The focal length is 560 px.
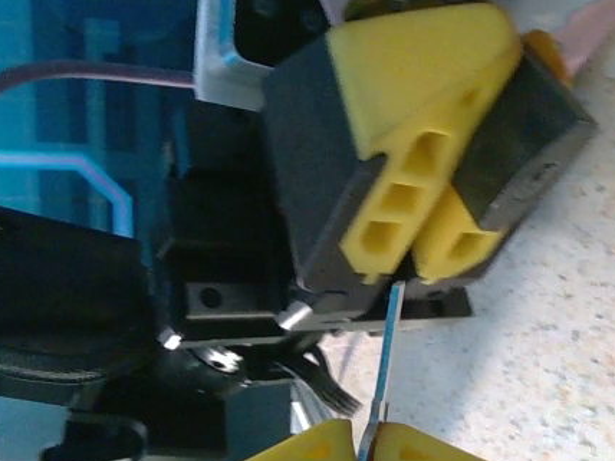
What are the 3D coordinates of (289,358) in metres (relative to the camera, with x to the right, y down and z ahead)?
(-0.006, 0.042, 0.186)

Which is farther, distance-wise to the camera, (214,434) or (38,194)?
(38,194)

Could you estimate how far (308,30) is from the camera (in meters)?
0.18

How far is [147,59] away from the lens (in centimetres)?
64.8

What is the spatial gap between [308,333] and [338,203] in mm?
66

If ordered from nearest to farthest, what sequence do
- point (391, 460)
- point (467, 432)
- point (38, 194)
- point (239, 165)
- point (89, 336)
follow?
1. point (391, 460)
2. point (239, 165)
3. point (89, 336)
4. point (467, 432)
5. point (38, 194)

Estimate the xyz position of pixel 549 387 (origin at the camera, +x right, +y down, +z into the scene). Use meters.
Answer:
(0.094, 0.061, 0.208)

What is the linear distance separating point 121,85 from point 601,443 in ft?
1.98

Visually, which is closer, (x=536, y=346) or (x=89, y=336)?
(x=89, y=336)

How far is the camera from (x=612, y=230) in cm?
17.7

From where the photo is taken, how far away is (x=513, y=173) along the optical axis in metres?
0.11

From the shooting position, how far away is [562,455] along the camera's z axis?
0.654 feet

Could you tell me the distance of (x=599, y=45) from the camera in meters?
0.18

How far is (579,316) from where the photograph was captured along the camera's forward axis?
0.19 meters

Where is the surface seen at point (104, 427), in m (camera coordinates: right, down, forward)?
(-0.083, 0.081, 0.237)

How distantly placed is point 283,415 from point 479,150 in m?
0.68

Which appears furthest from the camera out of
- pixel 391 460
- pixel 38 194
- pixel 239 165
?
pixel 38 194

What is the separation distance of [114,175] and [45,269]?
487 millimetres

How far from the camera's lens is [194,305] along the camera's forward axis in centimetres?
14.5

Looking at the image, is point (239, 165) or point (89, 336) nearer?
point (239, 165)

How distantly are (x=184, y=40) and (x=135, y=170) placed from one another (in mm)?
156

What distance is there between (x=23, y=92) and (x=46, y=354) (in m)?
0.53

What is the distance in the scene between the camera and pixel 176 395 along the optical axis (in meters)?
0.24
